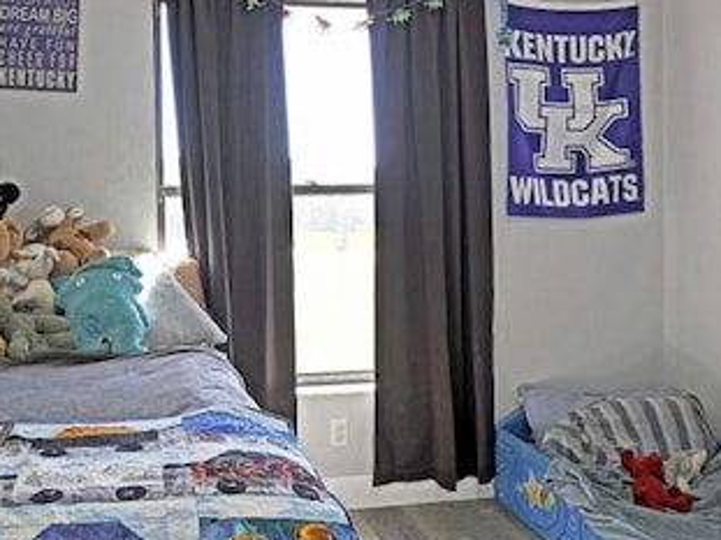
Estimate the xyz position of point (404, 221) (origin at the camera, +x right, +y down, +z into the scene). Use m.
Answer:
(0.17, -0.19, 3.72)

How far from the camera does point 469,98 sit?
3765 mm

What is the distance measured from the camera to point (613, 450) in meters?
3.62

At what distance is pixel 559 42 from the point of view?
3.93 meters

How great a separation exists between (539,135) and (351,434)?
1423 mm

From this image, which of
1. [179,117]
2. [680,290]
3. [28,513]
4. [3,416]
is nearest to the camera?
[28,513]

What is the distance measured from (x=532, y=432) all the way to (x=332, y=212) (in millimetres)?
1163

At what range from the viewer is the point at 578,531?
3.23 m

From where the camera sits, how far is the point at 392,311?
373 cm

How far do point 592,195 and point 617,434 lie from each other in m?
0.98

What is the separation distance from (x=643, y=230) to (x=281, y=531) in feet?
9.78

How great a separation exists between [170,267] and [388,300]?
881 mm

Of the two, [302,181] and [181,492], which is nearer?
[181,492]

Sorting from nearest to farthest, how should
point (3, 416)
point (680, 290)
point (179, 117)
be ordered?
1. point (3, 416)
2. point (179, 117)
3. point (680, 290)

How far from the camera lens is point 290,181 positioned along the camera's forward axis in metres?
3.62

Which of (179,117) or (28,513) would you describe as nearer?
(28,513)

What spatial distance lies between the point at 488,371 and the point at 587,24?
1.49 metres

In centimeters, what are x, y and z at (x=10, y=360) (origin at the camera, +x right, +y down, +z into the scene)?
(-105, 27, 274)

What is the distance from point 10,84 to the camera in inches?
131

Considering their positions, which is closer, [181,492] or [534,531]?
[181,492]

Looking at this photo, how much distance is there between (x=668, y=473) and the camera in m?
3.52

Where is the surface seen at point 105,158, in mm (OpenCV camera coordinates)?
(-954, -416, 3439)

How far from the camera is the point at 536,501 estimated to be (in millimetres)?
3537
